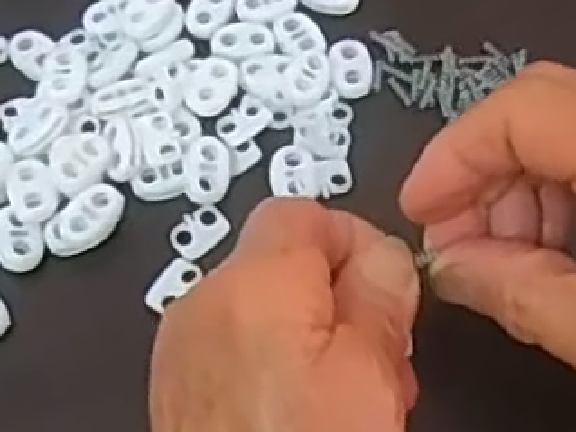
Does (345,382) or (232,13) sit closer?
(345,382)

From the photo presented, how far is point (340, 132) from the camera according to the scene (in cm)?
35.2

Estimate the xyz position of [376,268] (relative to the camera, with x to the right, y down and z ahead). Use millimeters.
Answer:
(23, 13, 276)

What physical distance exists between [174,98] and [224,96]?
0.055 feet

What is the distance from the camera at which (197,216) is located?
33.8 centimetres

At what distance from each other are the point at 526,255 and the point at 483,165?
25mm

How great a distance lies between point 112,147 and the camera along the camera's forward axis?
34.2 centimetres

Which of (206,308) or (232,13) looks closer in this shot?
(206,308)

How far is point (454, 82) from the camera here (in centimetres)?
36.0

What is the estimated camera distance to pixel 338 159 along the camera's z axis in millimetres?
347

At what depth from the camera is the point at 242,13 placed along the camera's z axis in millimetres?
374

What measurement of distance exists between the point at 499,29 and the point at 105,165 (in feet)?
0.483

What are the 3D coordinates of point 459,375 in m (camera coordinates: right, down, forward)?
(0.055, 0.051, 0.342)

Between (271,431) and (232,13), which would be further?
(232,13)

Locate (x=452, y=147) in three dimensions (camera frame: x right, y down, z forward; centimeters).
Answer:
(4.0, -1.7, 26.0)

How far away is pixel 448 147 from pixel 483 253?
0.030 m

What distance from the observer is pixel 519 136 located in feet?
0.802

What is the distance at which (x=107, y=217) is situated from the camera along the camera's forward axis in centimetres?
33.2

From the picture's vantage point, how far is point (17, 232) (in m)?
0.333

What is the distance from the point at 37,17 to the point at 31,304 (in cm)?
10.8

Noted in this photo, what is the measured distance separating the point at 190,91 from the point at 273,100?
28mm
